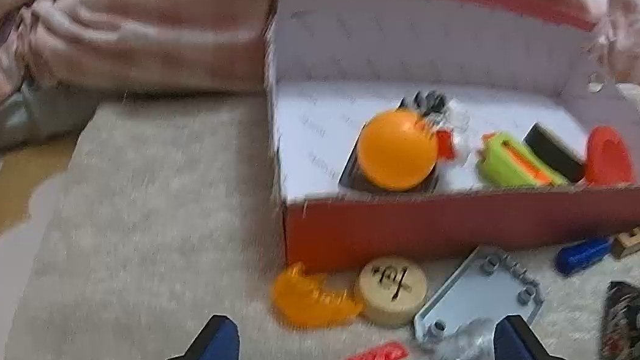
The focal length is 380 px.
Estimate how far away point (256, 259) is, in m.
0.166
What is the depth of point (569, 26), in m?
0.259
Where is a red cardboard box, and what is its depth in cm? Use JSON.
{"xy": [357, 40], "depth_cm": 24.9}
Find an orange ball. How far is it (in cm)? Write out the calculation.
Location: (395, 144)
Edge pixels: (368, 178), (425, 121)
Apparent span = sqrt((425 - 368)^2 + (178 - 121)^2) = 81 px
Real span ≈ 3.8 cm
Depth = focal length * real span / apparent span = 380 * 3.8 / 81 = 17.8 cm
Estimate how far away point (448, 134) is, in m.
0.190
